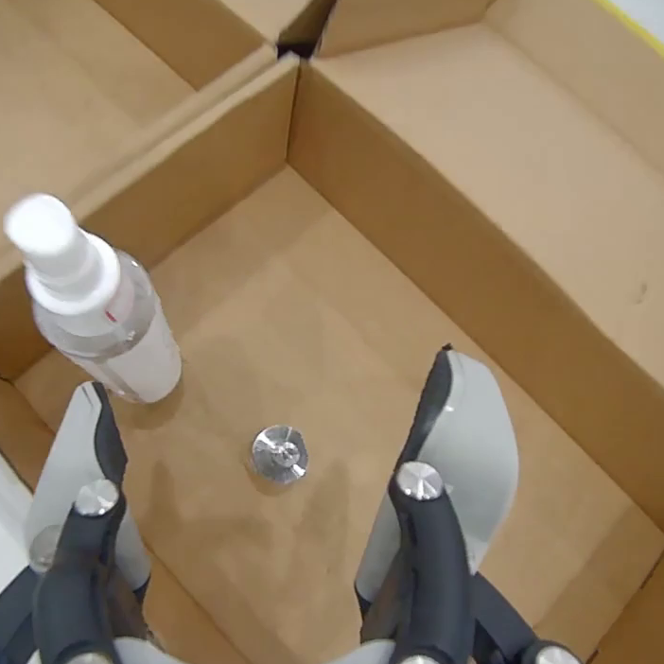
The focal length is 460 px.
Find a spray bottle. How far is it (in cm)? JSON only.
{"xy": [101, 312], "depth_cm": 13.3}
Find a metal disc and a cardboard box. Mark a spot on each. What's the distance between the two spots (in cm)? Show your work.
Metal disc: at (279, 454), depth ≈ 22.1 cm
Cardboard box: at (537, 182), depth ≈ 22.2 cm
Difference in the image plane ≈ 19.0 cm
Depth difference = 22.2 − 22.1 = 0.1 cm
Total distance = √(difference in the image plane² + depth difference²) = √(19.0² + 0.1²) = 19.0 cm
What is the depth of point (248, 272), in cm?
25.3
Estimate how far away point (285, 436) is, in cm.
22.3
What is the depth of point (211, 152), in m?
0.214
